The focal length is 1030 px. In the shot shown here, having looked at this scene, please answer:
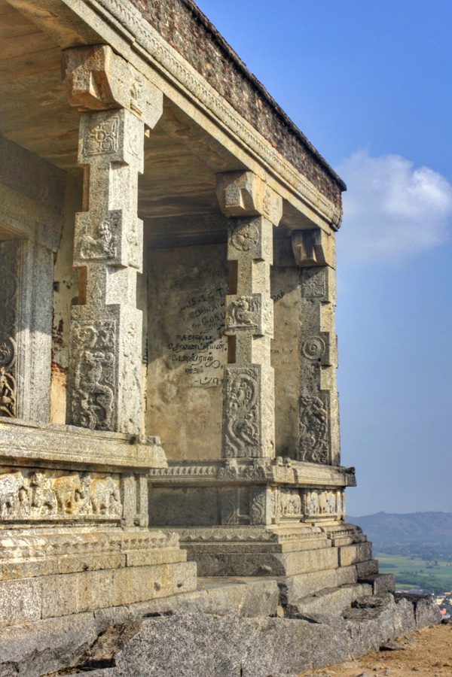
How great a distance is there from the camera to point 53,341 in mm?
10688

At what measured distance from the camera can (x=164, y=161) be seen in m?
10.4

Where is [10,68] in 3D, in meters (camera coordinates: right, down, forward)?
(-1.75, -2.20, 8.41)

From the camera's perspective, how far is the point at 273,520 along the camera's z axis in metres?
9.98

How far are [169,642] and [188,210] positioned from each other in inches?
291

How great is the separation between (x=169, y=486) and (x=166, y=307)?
11.2ft

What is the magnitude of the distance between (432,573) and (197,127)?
32.9 metres

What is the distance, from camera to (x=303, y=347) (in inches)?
502

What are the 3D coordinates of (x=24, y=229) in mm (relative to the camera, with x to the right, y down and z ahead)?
(-1980, -1077, 10164)

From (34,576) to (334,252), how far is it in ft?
26.6

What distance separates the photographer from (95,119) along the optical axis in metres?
7.69

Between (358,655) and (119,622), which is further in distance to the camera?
(358,655)

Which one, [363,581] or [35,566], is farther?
[363,581]

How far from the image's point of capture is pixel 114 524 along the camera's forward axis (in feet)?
22.9

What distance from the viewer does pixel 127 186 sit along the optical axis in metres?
7.61

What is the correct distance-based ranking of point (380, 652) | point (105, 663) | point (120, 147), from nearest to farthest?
point (105, 663) < point (120, 147) < point (380, 652)

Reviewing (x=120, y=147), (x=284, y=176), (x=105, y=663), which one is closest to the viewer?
(x=105, y=663)

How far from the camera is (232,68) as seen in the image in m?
9.95

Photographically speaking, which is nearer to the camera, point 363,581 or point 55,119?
point 55,119

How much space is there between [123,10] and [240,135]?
8.49 ft

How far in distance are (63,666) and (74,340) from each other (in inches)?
101

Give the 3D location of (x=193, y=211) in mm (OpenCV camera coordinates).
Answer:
(-385, -1527, 12445)

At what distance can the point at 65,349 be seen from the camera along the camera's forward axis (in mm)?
10914
